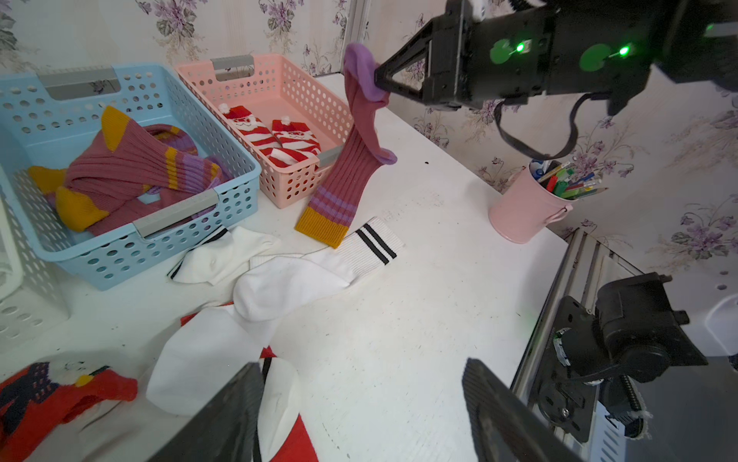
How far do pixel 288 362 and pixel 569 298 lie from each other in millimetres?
458

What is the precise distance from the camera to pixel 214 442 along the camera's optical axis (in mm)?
66

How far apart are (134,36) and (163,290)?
425 millimetres

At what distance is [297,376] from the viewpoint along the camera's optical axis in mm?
268

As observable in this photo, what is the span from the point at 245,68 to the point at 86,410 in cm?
52.5

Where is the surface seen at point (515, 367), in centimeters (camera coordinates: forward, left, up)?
(35.1, -20.6, -17.7)

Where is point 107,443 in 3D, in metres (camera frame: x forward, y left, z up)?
(0.212, 0.212, -0.166)

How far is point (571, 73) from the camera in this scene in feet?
0.58

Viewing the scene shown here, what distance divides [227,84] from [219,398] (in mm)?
567

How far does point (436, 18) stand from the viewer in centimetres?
20.1

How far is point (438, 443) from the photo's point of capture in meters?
0.28

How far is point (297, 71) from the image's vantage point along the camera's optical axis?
0.53 metres

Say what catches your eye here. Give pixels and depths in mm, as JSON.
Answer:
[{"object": "maroon sock", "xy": [351, 172], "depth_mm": 365}]

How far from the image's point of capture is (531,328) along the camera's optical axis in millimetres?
394

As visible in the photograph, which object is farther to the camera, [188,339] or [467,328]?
[467,328]

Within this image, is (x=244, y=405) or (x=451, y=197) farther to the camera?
(x=451, y=197)

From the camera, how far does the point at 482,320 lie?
380 mm

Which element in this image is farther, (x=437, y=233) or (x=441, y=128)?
(x=441, y=128)
